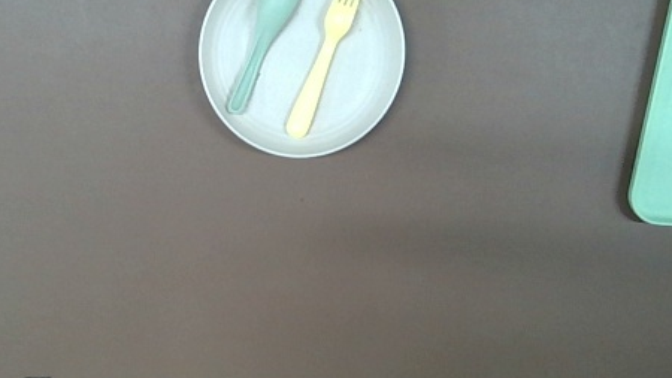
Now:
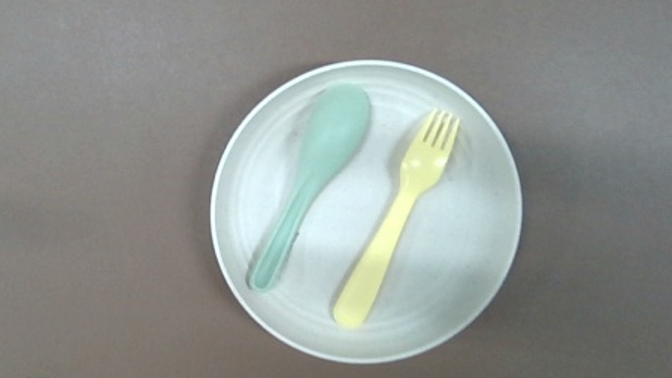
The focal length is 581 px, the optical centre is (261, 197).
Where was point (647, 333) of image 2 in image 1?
[499, 132]
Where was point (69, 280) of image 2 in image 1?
[104, 118]
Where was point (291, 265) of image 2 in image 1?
[256, 96]
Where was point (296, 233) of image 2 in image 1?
[258, 74]
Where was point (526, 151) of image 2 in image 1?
[409, 8]
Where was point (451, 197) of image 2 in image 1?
[360, 42]
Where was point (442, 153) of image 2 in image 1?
[351, 9]
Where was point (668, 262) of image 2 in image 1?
[509, 81]
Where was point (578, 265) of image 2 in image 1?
[450, 86]
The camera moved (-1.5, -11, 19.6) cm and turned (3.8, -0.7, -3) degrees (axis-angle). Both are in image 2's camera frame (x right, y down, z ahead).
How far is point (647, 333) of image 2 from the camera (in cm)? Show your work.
In image 1: (499, 132)
Lens distortion: small
Corrected for the turn = (499, 132) rotated by (-3.8, 0.7, 3) degrees = (508, 183)
Parallax in y = 183 - 333 = -150 px
Pixels from centre = 183 - 197 = -14 px
Depth = (focal length * move down - pixels from centre * move ahead) / parallax = (581 * (-11) - (-14) * 19.6) / (-150) = (-6391 - (-274.4)) / (-150) = -6116.6 / (-150) = 40.8 cm
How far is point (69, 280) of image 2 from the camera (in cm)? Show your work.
In image 1: (104, 118)
Lens distortion: small
Corrected for the turn = (104, 118) rotated by (-3.8, 0.7, 3) degrees = (116, 149)
Parallax in y = 149 - 280 = -131 px
Pixels from centre = 149 - 197 = -48 px
Depth = (focal length * move down - pixels from centre * move ahead) / parallax = (581 * (-11) - (-48) * 19.6) / (-131) = (-6391 - (-940.8)) / (-131) = -5450.2 / (-131) = 41.6 cm
